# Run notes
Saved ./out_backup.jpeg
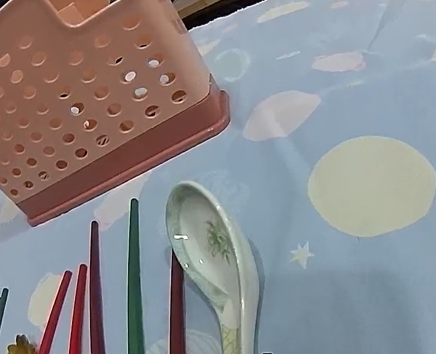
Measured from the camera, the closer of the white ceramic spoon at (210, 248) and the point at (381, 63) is the white ceramic spoon at (210, 248).
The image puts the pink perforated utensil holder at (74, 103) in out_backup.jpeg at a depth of 22.6 centimetres.
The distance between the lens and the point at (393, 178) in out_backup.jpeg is 14.7 centimetres.
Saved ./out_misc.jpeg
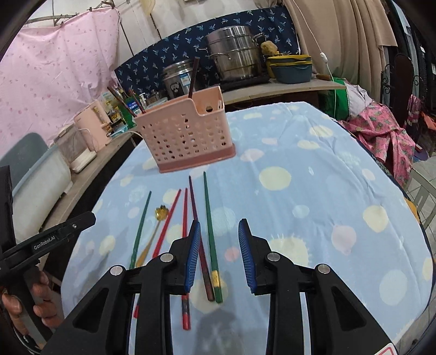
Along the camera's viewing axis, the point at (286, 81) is 68.0 centimetres out.
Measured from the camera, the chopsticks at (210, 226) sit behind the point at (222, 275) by 5.7 centimetres.
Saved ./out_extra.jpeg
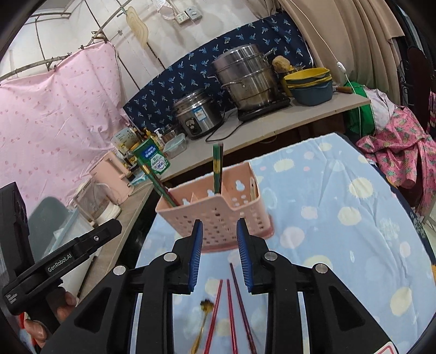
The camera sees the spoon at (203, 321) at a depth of 22.9 centimetres.
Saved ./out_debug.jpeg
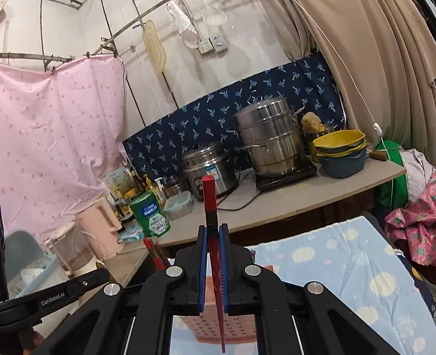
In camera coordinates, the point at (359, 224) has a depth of 46.5 centimetres.
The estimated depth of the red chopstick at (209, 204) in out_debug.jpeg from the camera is 11.5 centimetres.
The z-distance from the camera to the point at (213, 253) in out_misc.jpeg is 20.3 centimetres.
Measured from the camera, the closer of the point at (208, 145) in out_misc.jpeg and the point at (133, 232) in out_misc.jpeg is the point at (133, 232) in out_misc.jpeg.
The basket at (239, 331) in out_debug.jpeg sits 28.1 centimetres from the camera.
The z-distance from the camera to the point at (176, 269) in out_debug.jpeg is 7.5 centimetres.
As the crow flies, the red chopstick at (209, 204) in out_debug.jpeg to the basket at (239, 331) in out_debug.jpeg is 30.9 centimetres.
